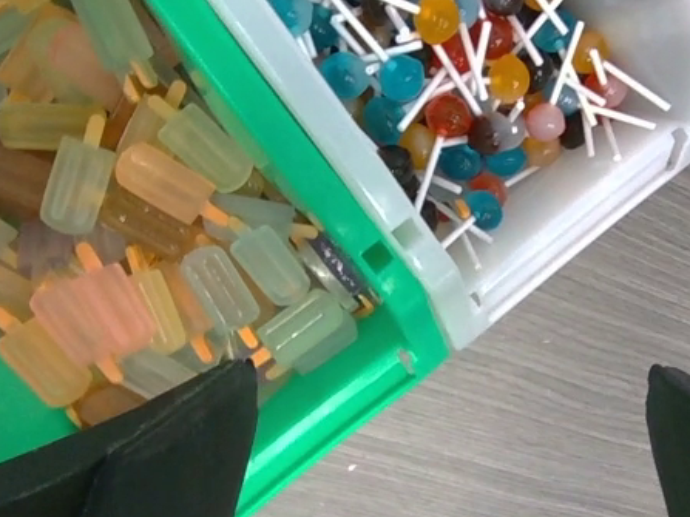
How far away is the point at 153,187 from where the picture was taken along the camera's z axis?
0.702 feet

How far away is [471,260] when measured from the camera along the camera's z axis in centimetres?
22.4

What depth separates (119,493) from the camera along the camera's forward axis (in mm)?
95

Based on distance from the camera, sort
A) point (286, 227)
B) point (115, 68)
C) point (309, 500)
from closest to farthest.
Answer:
point (115, 68) < point (286, 227) < point (309, 500)

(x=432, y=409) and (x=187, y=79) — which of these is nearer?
(x=187, y=79)

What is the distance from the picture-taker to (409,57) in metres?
0.206

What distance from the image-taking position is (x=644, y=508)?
29.1 cm

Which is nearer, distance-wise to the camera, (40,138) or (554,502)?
(40,138)

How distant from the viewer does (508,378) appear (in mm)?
271

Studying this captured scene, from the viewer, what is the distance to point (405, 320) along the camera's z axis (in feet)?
0.598

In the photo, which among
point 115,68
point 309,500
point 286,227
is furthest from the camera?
point 309,500

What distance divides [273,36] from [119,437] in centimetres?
9.9

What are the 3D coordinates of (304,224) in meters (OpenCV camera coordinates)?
(-0.012, -0.011, 0.226)

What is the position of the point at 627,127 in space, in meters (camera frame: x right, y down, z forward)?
(0.102, -0.048, 0.230)

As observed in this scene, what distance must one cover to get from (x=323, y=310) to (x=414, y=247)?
6.1 cm

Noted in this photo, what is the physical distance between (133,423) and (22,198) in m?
0.124

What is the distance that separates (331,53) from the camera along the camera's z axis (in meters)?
0.219

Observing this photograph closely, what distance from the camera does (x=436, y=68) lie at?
21.9 centimetres

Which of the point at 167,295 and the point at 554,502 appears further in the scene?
the point at 554,502

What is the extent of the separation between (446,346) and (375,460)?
7.3 cm

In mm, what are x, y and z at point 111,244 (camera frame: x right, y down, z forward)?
(-70, -4, 220)

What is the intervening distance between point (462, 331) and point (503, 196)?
57 mm

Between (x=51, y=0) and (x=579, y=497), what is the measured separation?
27.0 cm
